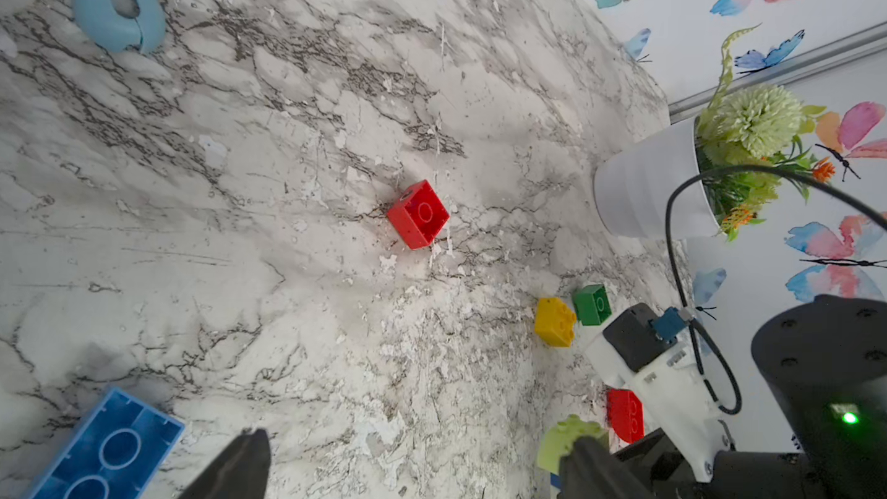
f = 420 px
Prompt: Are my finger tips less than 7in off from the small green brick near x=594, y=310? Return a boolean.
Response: False

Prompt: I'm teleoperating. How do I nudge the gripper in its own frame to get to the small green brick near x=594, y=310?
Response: 7.2in to the right / 7.0in down / 10.6in forward

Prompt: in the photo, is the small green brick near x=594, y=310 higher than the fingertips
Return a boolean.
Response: True

